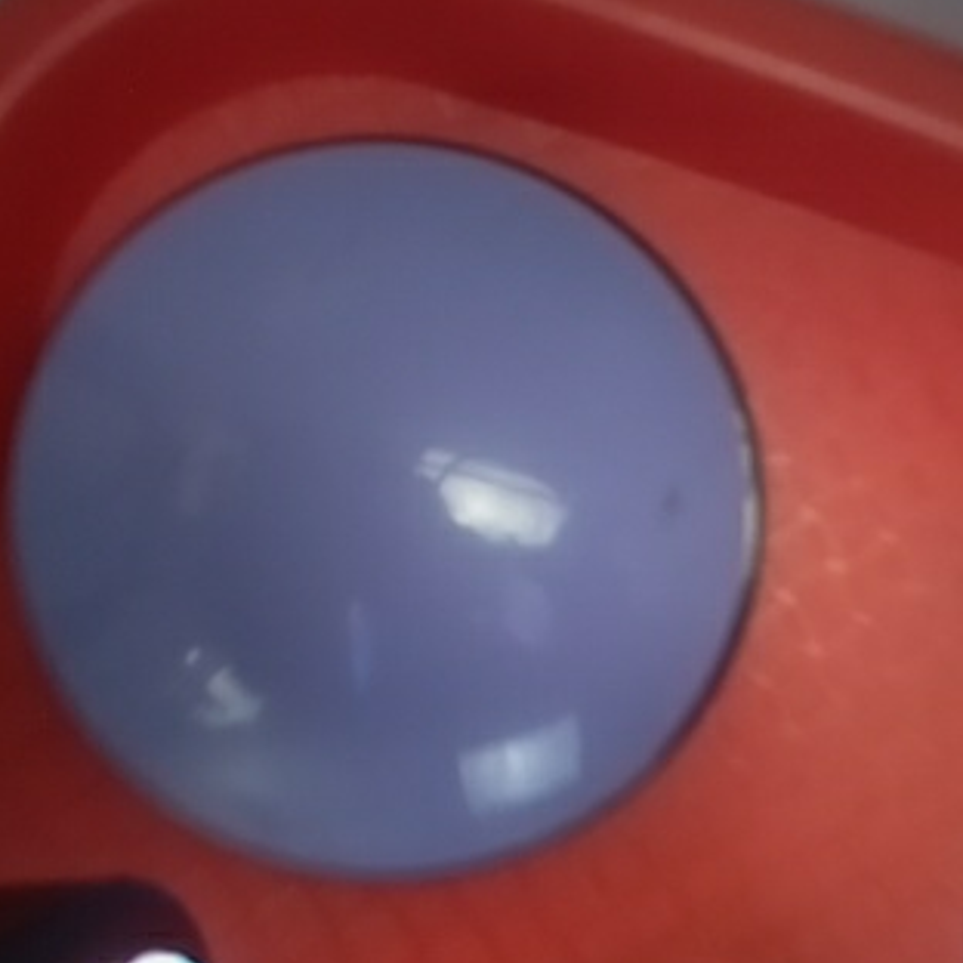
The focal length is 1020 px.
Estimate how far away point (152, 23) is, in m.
0.114
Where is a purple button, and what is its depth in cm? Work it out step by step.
Location: (384, 504)
Edge pixels: (170, 806), (595, 211)
Size in pixels = √((595 - 170)² + (806 - 211)²) = 731 px
Actual size ≈ 7.3 cm
Distance from the camera = focal length × actual size / size in pixels = 1020 × 7.3 / 731 = 10.2 cm
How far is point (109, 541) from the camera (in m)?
0.095
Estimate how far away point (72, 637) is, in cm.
9.7
